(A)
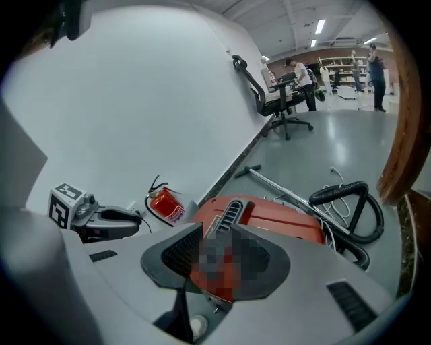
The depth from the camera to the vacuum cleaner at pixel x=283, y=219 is 14.4 cm.
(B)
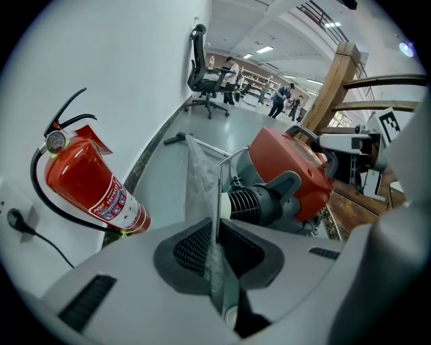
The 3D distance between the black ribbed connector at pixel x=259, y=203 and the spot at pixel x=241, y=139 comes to 105.8 cm.
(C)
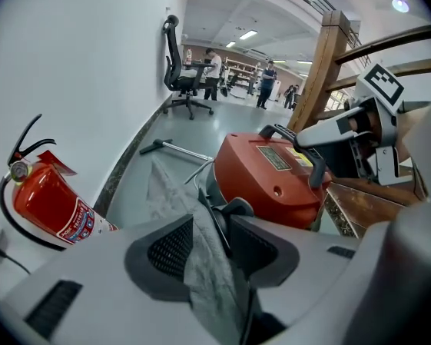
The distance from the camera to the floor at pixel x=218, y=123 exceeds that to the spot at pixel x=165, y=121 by 20.9 cm.
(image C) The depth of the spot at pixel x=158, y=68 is 88.6 cm.
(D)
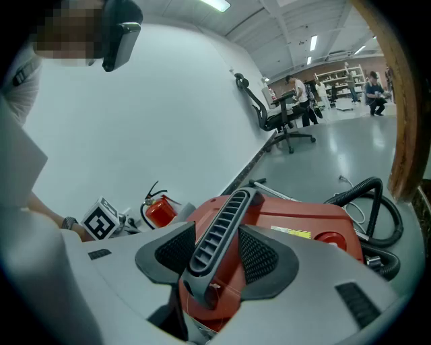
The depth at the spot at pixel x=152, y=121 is 51.9 cm.
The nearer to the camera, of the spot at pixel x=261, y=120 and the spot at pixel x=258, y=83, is the spot at pixel x=261, y=120.
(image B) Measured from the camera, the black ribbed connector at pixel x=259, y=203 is 12.2 cm away.
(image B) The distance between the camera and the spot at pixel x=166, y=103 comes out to 72.4 cm.
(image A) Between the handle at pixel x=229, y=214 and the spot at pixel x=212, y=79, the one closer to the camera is the handle at pixel x=229, y=214.
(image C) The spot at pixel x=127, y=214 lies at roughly 43.9 cm from the camera.
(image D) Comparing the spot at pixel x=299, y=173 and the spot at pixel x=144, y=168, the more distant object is the spot at pixel x=299, y=173.
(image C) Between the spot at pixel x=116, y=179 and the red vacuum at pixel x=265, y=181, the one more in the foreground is the red vacuum at pixel x=265, y=181.
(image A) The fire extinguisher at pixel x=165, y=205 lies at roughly 49.4 cm from the camera.
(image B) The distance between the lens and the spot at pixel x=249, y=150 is 22.5 cm.
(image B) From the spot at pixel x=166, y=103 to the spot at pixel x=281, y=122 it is 306.7 cm.
